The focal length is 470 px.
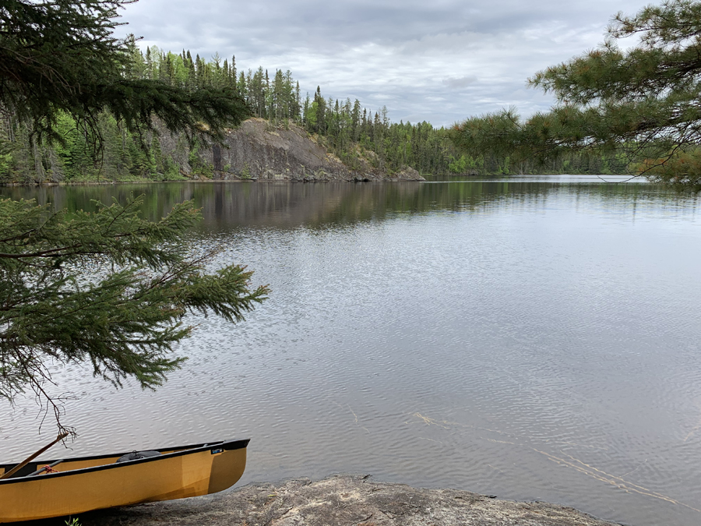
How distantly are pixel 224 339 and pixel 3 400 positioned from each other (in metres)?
5.18

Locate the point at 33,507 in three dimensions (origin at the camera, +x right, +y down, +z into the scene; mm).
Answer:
(-3893, 3000, 5816)

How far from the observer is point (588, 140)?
25.6 feet

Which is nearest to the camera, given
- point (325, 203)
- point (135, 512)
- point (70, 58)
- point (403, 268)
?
point (70, 58)

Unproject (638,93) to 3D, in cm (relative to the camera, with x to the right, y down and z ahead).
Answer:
(475, -279, 782)

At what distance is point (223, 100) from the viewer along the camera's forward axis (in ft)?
16.3

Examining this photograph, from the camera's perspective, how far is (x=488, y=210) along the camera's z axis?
1924 inches

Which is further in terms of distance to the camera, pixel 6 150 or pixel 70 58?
pixel 6 150

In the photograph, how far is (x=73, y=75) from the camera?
4031mm

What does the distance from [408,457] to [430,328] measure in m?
6.55

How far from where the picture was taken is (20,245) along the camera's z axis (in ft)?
17.5

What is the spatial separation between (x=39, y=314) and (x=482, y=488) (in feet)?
22.5

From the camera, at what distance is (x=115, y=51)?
4.66 meters

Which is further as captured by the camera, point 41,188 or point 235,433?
point 41,188

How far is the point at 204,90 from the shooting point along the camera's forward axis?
493 centimetres

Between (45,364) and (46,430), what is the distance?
3279mm

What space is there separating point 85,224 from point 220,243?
2261 centimetres

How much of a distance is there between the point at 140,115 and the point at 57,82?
0.89 meters

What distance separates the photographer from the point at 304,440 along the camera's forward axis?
8969 mm

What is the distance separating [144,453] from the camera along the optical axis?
21.8ft

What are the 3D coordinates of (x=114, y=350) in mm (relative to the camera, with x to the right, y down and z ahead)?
(-2619, 967, 5254)

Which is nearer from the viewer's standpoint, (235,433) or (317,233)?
(235,433)

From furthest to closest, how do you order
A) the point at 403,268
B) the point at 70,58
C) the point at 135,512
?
the point at 403,268 > the point at 135,512 > the point at 70,58
